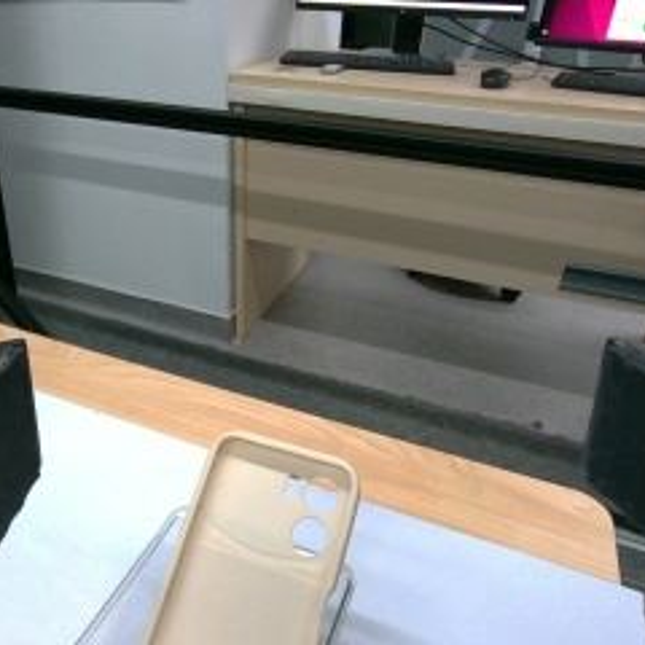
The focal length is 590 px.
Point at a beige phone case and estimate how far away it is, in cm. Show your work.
Pixel: (259, 557)
Edge pixels: (185, 532), (336, 579)
Span in pixels = √((336 - 185)² + (579 - 532)²) = 158 px
Physical span ≈ 7.9 cm
Depth = focal length × physical span / span in pixels = 590 × 7.9 / 158 = 29.5 cm
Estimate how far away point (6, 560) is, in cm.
36.2
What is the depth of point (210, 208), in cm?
155.3
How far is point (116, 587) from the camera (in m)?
0.342
